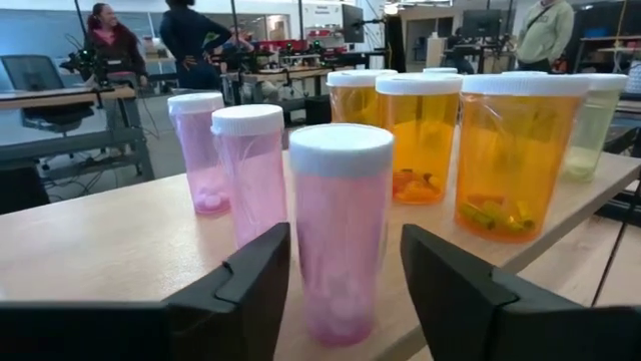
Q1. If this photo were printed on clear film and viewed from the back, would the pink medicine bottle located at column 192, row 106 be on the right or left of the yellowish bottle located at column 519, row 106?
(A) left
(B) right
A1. (B)

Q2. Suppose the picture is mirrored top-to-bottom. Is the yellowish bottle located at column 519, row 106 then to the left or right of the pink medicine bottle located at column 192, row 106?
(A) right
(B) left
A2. (A)

